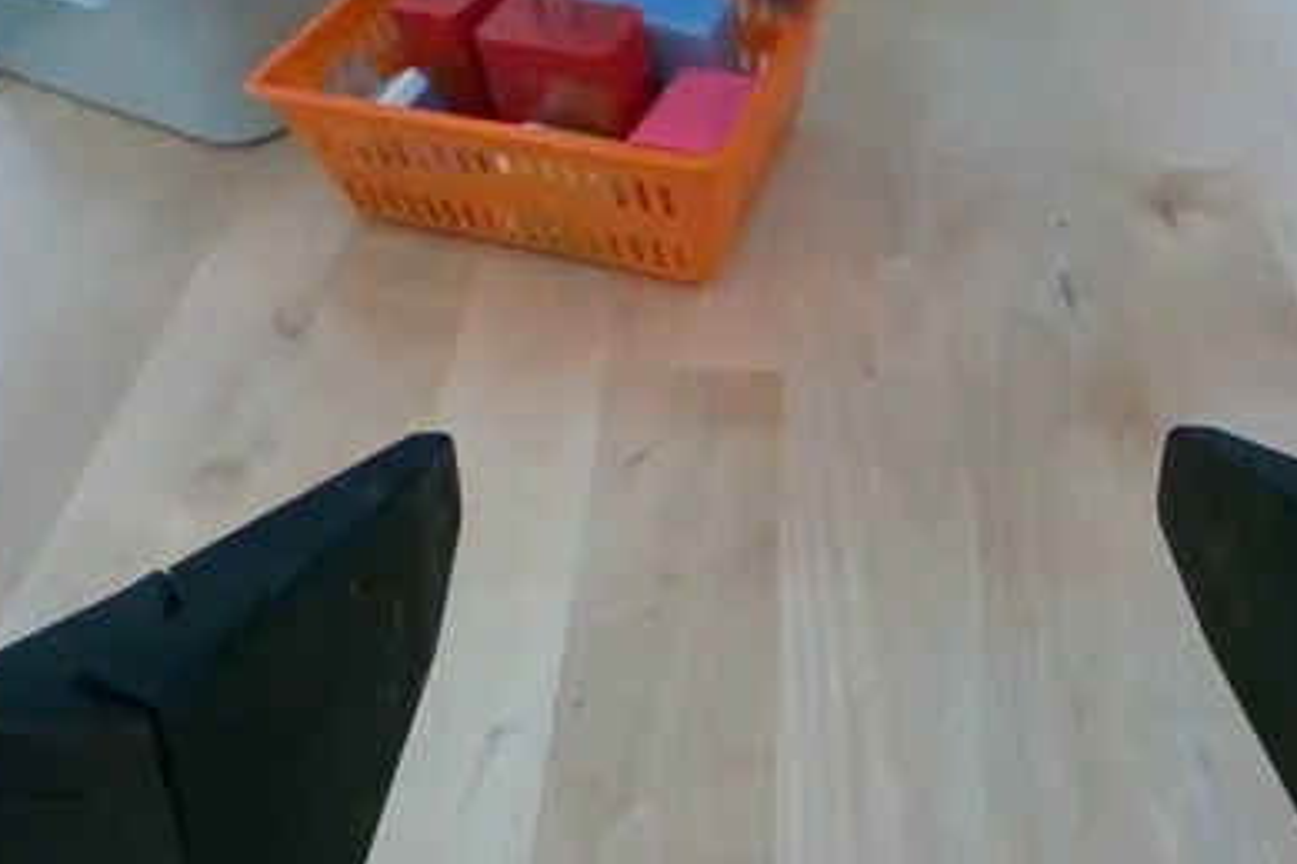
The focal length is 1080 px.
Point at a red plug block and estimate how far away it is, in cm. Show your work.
Location: (558, 45)
Endpoints: (482, 53), (647, 75)
Apparent size = √((647 − 482)² + (75 − 53)²) = 166 px
True size ≈ 5.0 cm
Distance from the camera = focal length × true size / apparent size = 1080 × 5.0 / 166 = 32.5 cm
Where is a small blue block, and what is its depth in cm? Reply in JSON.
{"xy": [691, 35], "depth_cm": 33.1}
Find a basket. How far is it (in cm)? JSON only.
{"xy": [568, 195], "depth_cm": 30.4}
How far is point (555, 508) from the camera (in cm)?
26.7
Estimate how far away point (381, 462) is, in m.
0.10
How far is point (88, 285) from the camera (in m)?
0.34
